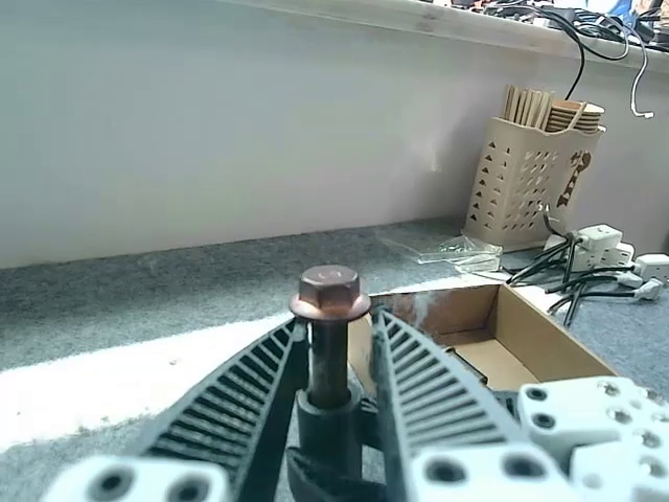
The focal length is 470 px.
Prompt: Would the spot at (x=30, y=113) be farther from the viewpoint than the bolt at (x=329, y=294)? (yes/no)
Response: yes

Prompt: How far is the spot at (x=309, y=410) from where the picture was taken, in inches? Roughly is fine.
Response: 5 inches

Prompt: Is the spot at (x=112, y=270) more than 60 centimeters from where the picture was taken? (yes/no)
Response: no

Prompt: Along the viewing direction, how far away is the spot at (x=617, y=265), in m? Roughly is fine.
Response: 0.59 meters

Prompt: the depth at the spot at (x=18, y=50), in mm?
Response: 359 millimeters

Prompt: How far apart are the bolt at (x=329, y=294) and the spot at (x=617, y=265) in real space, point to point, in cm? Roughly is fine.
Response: 60 centimeters

